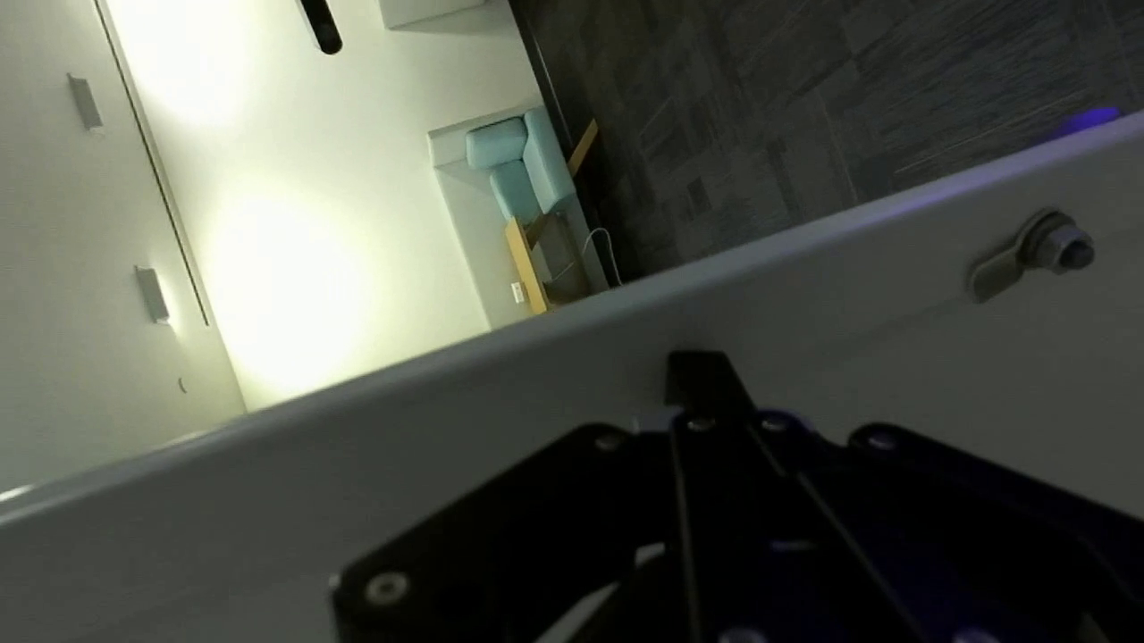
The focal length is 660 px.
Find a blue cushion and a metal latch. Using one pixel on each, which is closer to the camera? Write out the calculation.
Blue cushion: pixel (494, 144), depth: about 349.2 cm
Metal latch: pixel (1050, 246), depth: about 16.9 cm
Compare the depths: 16.9 < 349.2
Answer: metal latch
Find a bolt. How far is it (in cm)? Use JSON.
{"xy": [387, 588], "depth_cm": 8.5}
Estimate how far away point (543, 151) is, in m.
3.50
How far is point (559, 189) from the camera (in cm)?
350.6
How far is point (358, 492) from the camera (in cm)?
15.8
